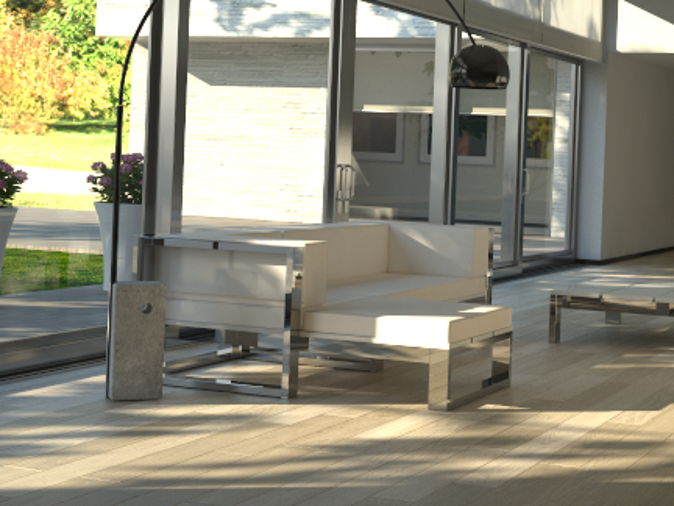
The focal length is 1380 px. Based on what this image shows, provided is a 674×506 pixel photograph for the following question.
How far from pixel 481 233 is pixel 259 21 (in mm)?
1756

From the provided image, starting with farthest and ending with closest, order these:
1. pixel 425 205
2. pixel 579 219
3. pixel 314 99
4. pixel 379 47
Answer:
pixel 579 219 → pixel 425 205 → pixel 379 47 → pixel 314 99

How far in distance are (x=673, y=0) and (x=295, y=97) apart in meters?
6.52

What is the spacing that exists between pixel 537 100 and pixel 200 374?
23.4ft

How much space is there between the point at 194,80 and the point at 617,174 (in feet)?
26.1

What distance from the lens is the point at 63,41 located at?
6.60m

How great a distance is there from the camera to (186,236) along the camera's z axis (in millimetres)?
6274

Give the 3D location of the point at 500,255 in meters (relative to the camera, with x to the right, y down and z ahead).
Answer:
(1.42, 0.02, 12.02)

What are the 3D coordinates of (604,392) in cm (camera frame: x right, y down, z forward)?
(122, 64, 626)

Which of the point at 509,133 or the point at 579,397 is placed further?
the point at 509,133

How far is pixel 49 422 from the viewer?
17.7 feet

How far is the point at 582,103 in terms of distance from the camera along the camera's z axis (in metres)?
14.1

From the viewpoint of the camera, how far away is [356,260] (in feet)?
25.1

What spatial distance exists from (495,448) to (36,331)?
2519mm

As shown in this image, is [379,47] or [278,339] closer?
[278,339]

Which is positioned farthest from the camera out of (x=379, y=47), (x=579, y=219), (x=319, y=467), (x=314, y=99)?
(x=579, y=219)

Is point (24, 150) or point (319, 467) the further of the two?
point (24, 150)

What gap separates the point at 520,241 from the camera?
1234 cm

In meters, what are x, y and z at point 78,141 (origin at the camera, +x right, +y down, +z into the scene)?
(-1.21, -0.54, 6.75)

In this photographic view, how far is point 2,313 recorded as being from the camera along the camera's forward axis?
20.9ft

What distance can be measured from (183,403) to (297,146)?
2.96m

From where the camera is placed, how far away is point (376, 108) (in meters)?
9.41

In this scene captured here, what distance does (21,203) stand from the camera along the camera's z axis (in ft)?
21.1
